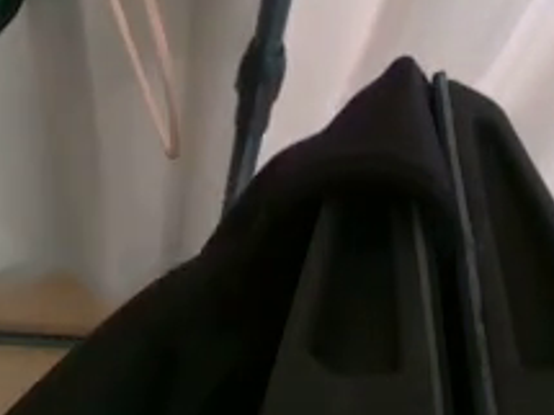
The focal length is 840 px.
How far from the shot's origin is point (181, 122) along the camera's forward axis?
1075 millimetres

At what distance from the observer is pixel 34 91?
1016 millimetres

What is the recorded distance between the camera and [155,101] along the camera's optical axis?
99.8 centimetres

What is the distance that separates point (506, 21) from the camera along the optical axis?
79.8cm

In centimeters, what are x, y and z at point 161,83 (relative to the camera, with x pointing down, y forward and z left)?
(-14.2, 97.3, 13.0)

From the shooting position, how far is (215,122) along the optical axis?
40.85 inches

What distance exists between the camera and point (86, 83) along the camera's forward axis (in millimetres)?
904

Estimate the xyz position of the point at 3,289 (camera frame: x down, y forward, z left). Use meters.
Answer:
(0.128, 1.381, 0.424)

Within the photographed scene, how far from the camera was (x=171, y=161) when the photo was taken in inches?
44.86

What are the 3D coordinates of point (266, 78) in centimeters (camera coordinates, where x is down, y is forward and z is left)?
(-9.2, 60.1, 0.6)

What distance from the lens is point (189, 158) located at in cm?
113.9

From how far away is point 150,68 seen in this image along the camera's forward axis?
3.063 ft
